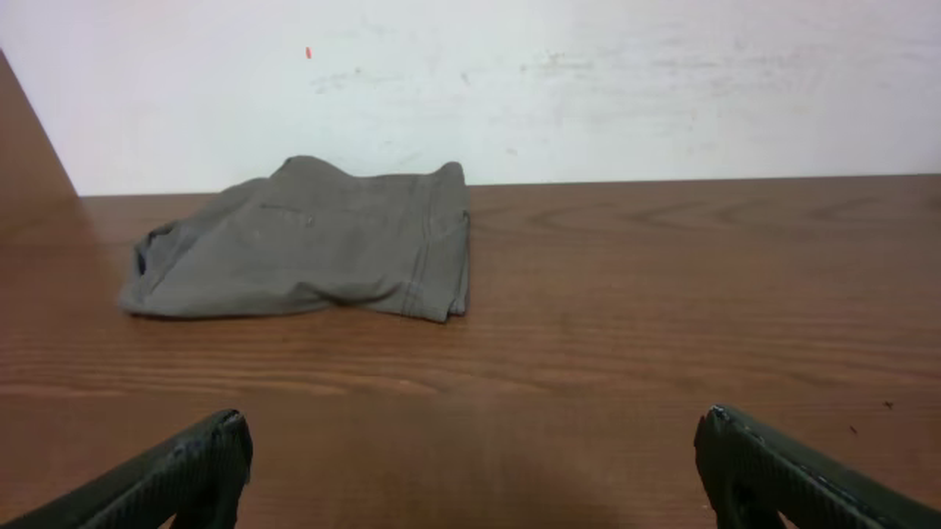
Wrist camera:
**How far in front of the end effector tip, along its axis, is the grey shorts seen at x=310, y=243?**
The approach-axis offset between the TCP and the grey shorts seen at x=310, y=243 is 33.3 centimetres.

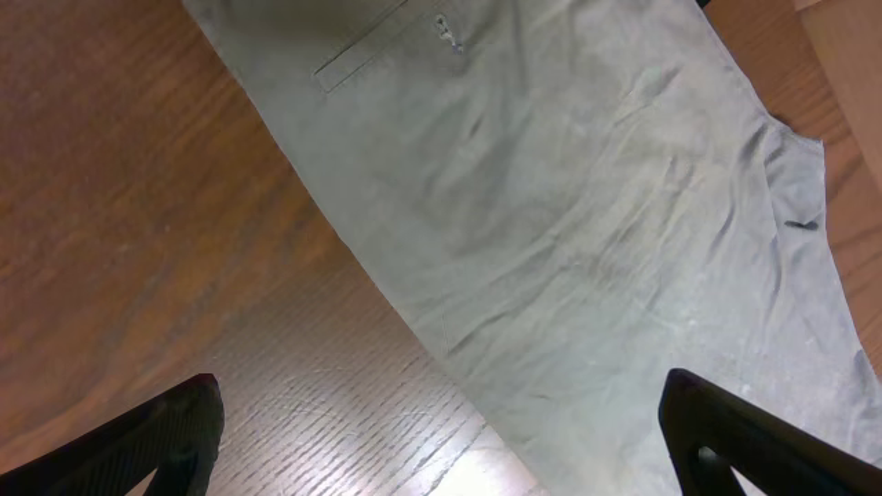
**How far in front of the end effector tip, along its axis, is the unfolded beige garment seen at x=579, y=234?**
The approach-axis offset between the TCP and the unfolded beige garment seen at x=579, y=234 is 17.6 centimetres.

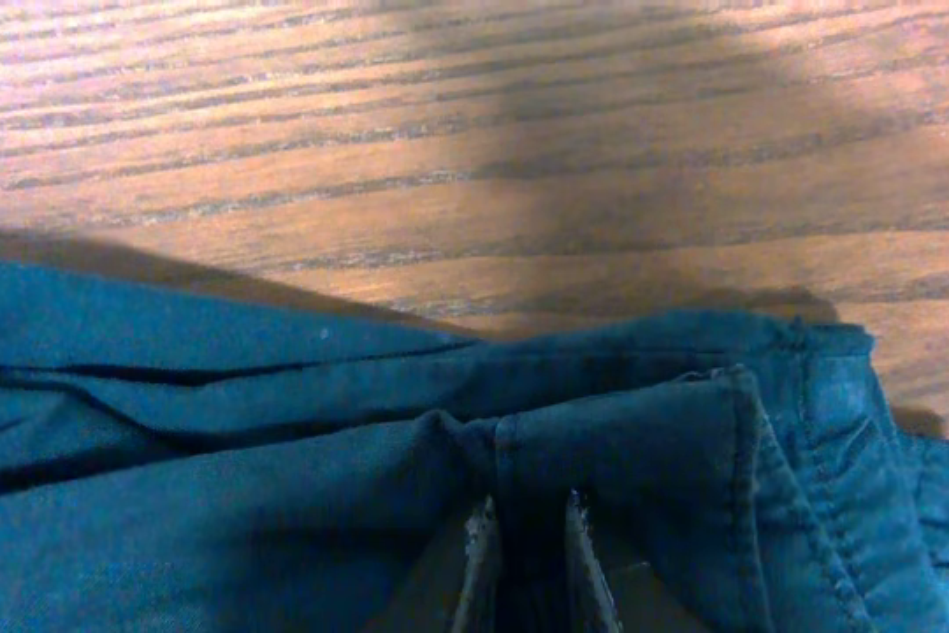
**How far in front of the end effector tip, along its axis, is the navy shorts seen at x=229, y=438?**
The approach-axis offset between the TCP and the navy shorts seen at x=229, y=438 is 1.8 centimetres.

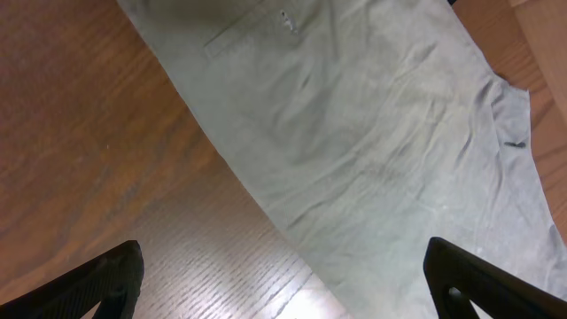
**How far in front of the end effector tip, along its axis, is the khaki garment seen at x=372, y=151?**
The approach-axis offset between the TCP and the khaki garment seen at x=372, y=151 is 17.6 centimetres.

